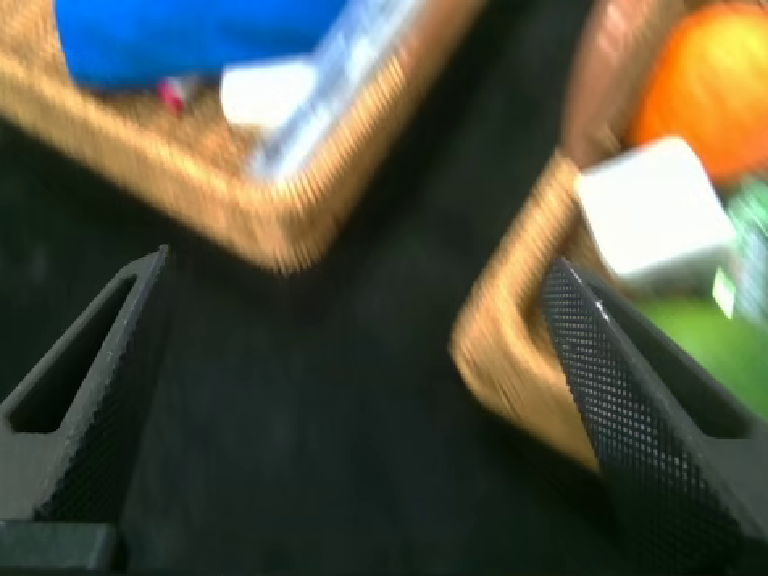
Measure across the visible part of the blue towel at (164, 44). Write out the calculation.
Physical span: about 13.3 cm
Opposite edges: (62, 44), (315, 44)
Span in the image = 315 - 62 = 253 px
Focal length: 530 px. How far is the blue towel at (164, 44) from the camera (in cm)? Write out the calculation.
Distance = focal length * physical span / span in the image = 530 * 13.3 / 253 = 27.9 cm
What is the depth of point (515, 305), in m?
0.20
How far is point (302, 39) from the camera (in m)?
0.25
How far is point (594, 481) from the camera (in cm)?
24.0
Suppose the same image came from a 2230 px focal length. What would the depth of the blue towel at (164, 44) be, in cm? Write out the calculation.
Distance = focal length * physical span / span in the image = 2230 * 13.3 / 253 = 117.2 cm
